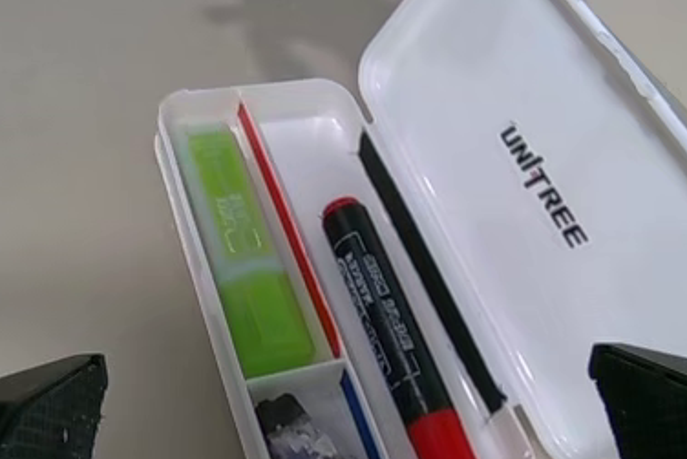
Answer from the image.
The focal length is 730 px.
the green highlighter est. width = 2.3 centimetres
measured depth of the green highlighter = 24.7 centimetres
